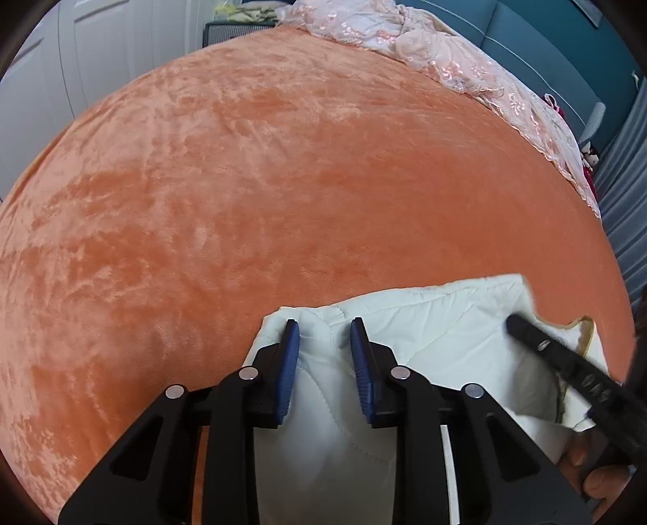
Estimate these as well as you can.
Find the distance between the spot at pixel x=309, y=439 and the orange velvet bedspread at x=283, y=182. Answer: 17.1 cm.
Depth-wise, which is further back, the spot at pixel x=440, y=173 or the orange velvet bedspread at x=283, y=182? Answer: The spot at pixel x=440, y=173.
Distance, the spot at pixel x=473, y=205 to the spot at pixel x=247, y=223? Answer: 23.5 cm.
